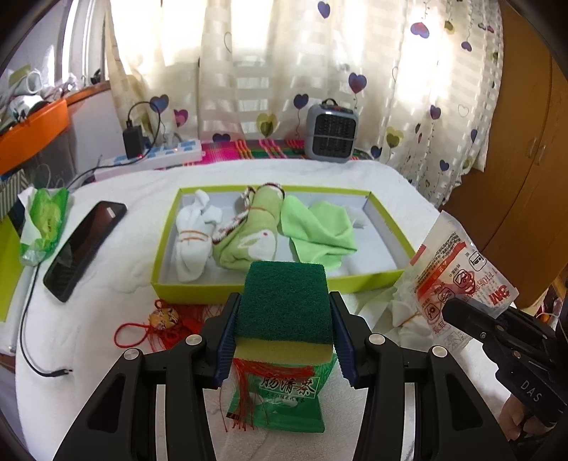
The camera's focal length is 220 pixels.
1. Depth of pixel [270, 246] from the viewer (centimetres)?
19.9 centimetres
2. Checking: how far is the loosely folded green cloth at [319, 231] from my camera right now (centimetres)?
23.3 centimetres
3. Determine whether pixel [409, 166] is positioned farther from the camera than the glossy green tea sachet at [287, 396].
yes
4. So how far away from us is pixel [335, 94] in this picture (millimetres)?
487 millimetres
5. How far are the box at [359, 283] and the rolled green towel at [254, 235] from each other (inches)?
4.4 inches
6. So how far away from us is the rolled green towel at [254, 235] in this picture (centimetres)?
19.9 centimetres
